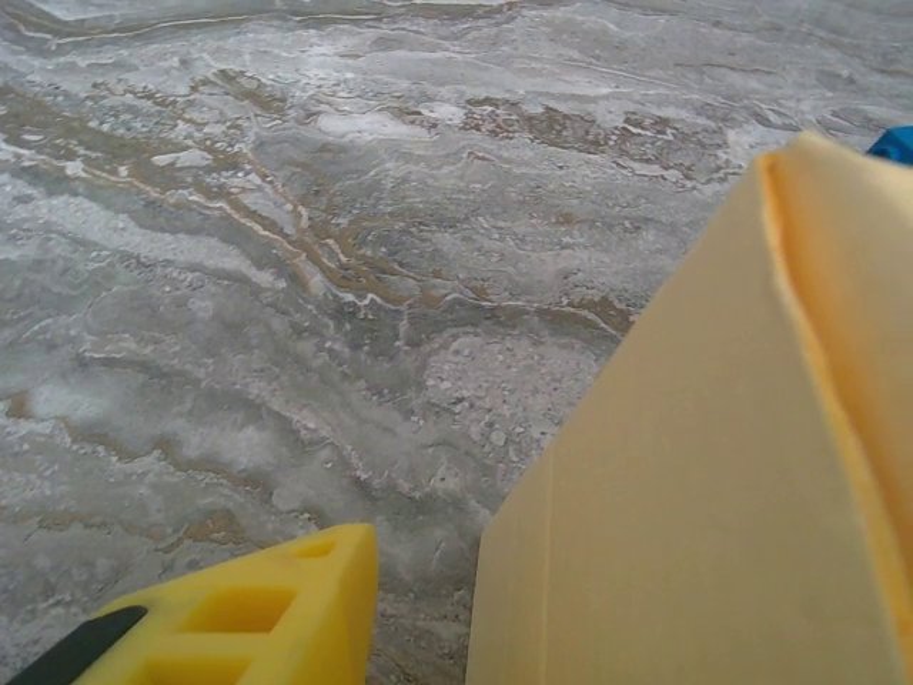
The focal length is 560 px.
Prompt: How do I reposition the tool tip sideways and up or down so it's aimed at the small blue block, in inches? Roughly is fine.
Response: right: 6 in, then up: 2 in

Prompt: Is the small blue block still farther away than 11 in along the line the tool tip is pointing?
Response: no

